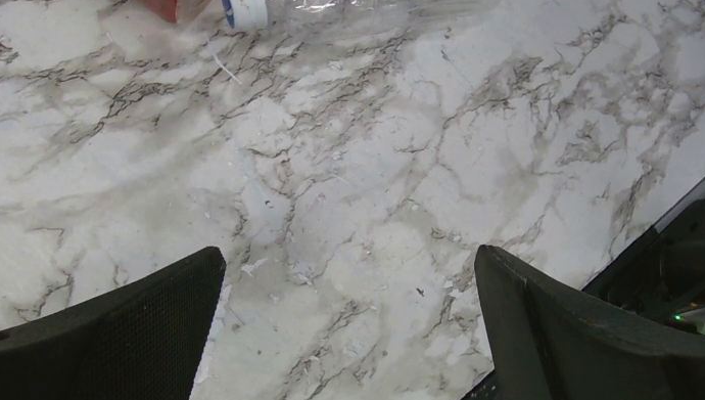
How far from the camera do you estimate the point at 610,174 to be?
1.419ft

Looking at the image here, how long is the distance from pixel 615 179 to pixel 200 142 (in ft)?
1.28

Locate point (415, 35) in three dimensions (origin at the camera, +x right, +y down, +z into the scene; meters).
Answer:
(0.052, -0.135, 0.360)

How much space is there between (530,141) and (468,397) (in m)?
0.23

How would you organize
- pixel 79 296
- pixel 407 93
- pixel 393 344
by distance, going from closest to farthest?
1. pixel 79 296
2. pixel 393 344
3. pixel 407 93

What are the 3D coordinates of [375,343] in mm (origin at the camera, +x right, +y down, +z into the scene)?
(17, 105, 325)

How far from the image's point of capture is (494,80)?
0.39 m

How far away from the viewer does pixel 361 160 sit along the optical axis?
1.092ft

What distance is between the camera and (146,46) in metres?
0.28

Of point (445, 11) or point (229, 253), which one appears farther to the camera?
point (445, 11)

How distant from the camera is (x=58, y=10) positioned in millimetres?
268

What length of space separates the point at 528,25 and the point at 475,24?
0.206ft

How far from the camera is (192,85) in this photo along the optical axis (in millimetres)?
293

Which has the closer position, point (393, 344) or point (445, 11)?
point (393, 344)

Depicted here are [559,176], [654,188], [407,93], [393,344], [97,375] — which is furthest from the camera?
[654,188]

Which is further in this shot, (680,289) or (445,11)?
(680,289)

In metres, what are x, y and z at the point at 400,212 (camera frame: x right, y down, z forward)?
(0.037, 0.009, 0.342)

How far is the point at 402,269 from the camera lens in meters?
0.34

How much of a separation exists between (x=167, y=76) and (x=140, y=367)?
0.24m

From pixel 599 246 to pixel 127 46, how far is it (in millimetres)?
428

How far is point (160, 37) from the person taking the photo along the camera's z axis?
28.8 centimetres

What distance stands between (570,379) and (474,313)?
287 mm

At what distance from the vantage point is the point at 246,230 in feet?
0.98
